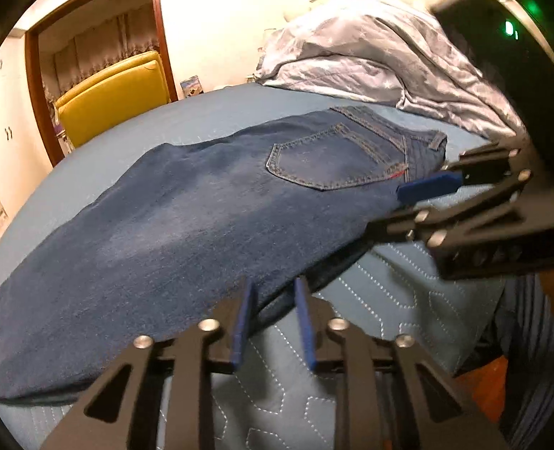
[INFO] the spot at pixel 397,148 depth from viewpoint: 240 mm
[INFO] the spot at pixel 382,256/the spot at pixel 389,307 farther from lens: the spot at pixel 382,256
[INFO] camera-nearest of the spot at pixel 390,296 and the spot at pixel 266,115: the spot at pixel 390,296
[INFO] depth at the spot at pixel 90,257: 147 mm
